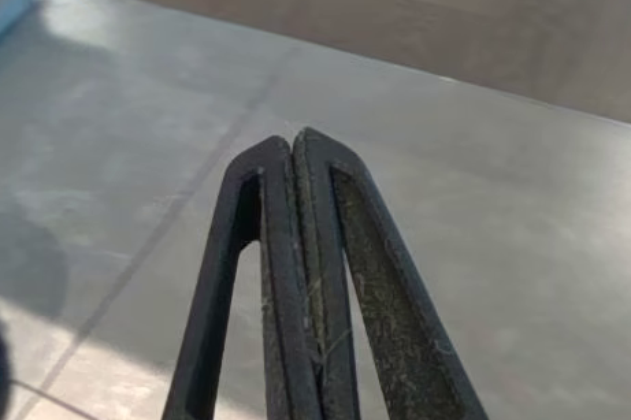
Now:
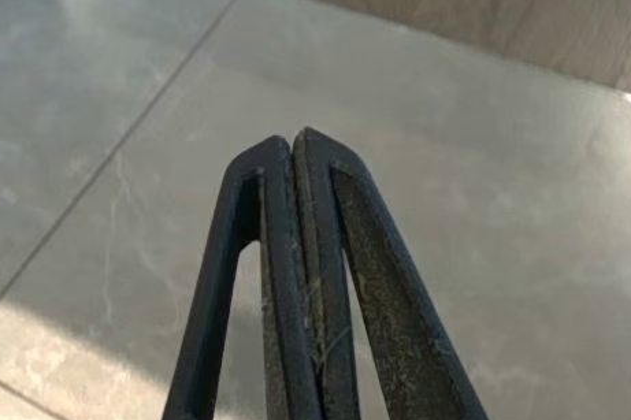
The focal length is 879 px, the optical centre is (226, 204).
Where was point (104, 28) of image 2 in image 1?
[166, 85]
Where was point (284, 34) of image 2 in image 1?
[339, 88]
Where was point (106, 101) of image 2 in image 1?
[173, 152]
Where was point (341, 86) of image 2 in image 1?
[398, 134]
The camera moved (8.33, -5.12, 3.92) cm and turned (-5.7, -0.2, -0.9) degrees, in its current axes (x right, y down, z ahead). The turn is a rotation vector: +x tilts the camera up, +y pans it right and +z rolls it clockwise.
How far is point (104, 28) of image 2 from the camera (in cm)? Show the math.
Same point in image 1: (166, 85)
Lens distortion: small
With the camera's turn undone = (166, 85) rotated by (5.7, 0.2, 0.9) degrees = (171, -6)
Disparity in x = 171 - 104 = 67 px
Pixels from centre = 171 - 226 = -55 px
Depth = (focal length × move right - pixels from centre × move ahead) / disparity = (879 × 8.33 - (-55) × 3.92) / 67 = (7322.07 - (-215.6)) / 67 = 7537.67 / 67 = 112.5 cm
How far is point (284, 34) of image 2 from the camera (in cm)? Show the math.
Same point in image 1: (339, 88)
Lens distortion: small
With the camera's turn undone = (339, 88) rotated by (5.7, 0.2, 0.9) degrees = (347, -1)
Disparity in x = 347 - 284 = 63 px
Pixels from centre = 347 - 226 = 121 px
Depth = (focal length × move right - pixels from centre × move ahead) / disparity = (879 × 8.33 - 121 × 3.92) / 63 = (7322.07 - 474.32) / 63 = 6847.75 / 63 = 108.7 cm
